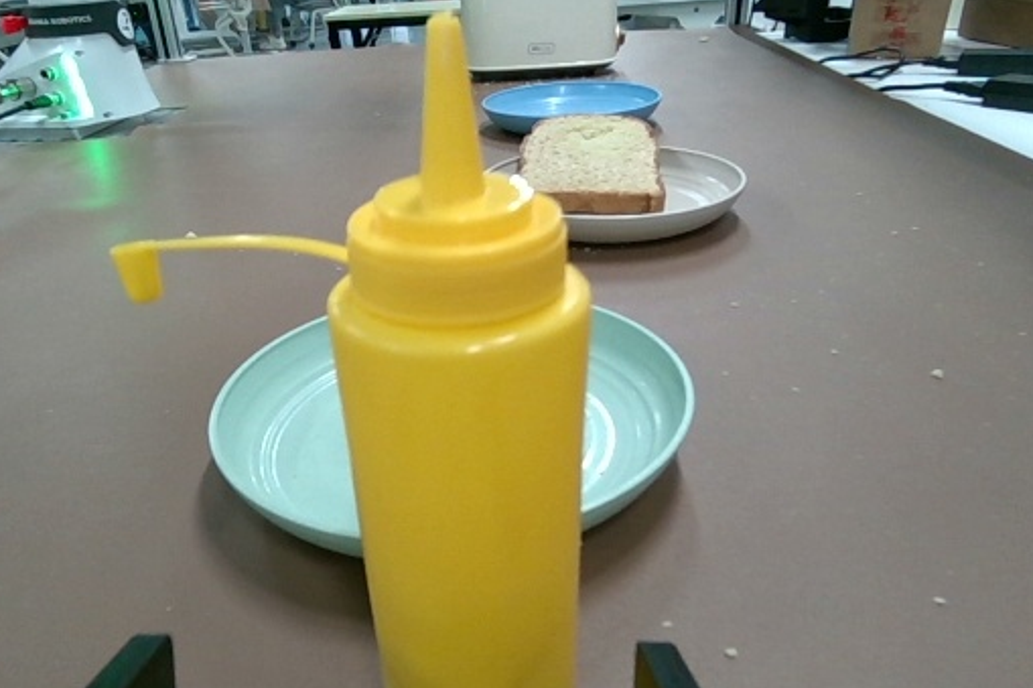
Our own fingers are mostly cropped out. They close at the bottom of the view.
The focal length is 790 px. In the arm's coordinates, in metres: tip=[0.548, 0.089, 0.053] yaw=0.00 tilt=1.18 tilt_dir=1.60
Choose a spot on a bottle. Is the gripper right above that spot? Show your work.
Bottle: at (461, 307)
Spot straight below the gripper: (412, 658)
Offset right in the picture ≈ 0.016 m
Offset up in the picture ≈ -0.002 m
Picture right, in the arm's axes = (cos(yaw), sin(yaw)) = (cos(0.00), sin(0.00)) = (1.000, 0.000)
Picture up, in the arm's axes = (-sin(yaw), cos(yaw)) = (0.000, 1.000)
Move = offset right × picture right + offset up × picture up = 0.016 × (1.000, 0.000) + (-0.002) × (0.000, 1.000) = (0.016, -0.002) m
New position = tip + move = (0.548, 0.089) + (0.016, -0.002) = (0.564, 0.087) m
Distance to move = √(0.016² + (-0.002)²) = 0.016 m
Lined up (within 0.02 m)? 0.016 < 0.02, so yes
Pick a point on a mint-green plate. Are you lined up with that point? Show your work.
Mint-green plate: at (277, 431)
Spot straight below the gripper: (412, 658)
Offset right in the picture ≈ -0.072 m
Offset up in the picture ≈ 0.168 m
Picture right, in the arm's axes = (cos(yaw), sin(yaw)) = (cos(0.00), sin(0.00)) = (1.000, 0.000)
Picture up, in the arm's axes = (-sin(yaw), cos(yaw)) = (0.000, 1.000)
Move = offset right × picture right + offset up × picture up = -0.072 × (1.000, 0.000) + 0.168 × (0.000, 1.000) = (-0.072, 0.168) m
New position = tip + move = (0.548, 0.089) + (-0.072, 0.168) = (0.476, 0.257) m
Distance to move = √((-0.072)² + 0.168²) = 0.183 m
Lined up (within 0.02 m)? 0.183 ≥ 0.02, so no
